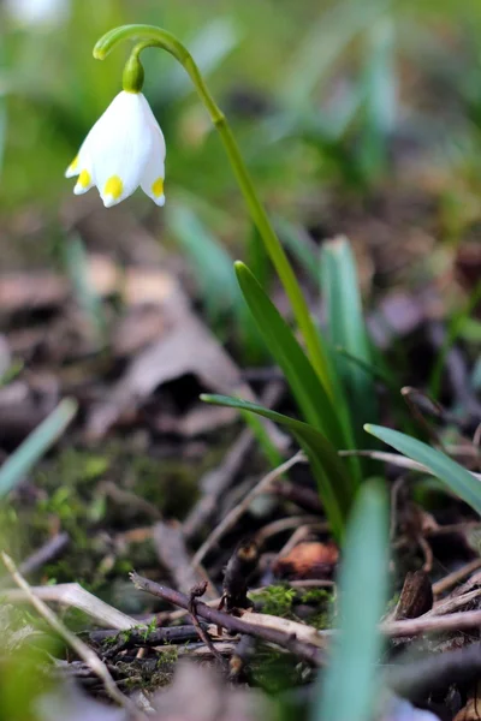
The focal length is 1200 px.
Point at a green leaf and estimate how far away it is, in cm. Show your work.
Pixel: (348, 328)
Endpoints: (333, 242), (360, 439)
Size in pixels = √((360 − 333)² + (439 − 242)²) = 199 px
Physical size ≈ 4.7 cm
Depth = focal length × physical size ÷ size in pixels = 1200 × 4.7 ÷ 199 = 28.3 cm
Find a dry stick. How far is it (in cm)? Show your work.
Pixel: (231, 621)
Endpoints: (130, 576), (322, 657)
Size in pixels = √((322 − 130)² + (657 − 576)²) = 208 px
Physical size ≈ 3.8 cm
Depth = focal length × physical size ÷ size in pixels = 1200 × 3.8 ÷ 208 = 21.9 cm
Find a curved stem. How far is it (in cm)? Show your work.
Pixel: (238, 170)
Endpoints: (144, 25), (328, 389)
Size in pixels = √((328 − 144)² + (389 − 25)²) = 408 px
Physical size ≈ 8.3 cm
Depth = focal length × physical size ÷ size in pixels = 1200 × 8.3 ÷ 408 = 24.4 cm
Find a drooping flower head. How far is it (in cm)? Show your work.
Pixel: (123, 150)
Endpoints: (107, 207), (142, 71)
Size in pixels = √((142 − 107)² + (207 − 71)²) = 140 px
Physical size ≈ 2.7 cm
Depth = focal length × physical size ÷ size in pixels = 1200 × 2.7 ÷ 140 = 23.1 cm
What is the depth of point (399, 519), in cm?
26.8
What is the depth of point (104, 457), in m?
0.31
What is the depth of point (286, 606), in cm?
24.6
